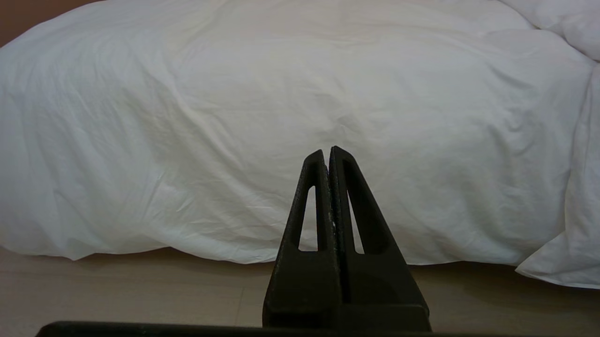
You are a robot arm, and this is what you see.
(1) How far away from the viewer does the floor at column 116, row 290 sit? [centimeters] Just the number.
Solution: 81.1
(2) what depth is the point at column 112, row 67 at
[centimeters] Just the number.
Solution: 55.0
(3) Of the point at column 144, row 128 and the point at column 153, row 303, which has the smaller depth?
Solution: point at column 144, row 128
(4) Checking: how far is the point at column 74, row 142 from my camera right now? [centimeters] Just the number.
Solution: 58.0
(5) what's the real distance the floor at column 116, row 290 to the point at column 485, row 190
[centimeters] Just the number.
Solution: 90.4
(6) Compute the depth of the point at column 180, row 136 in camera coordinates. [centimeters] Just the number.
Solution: 55.2
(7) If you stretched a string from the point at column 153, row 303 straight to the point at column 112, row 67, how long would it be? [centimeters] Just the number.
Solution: 57.7
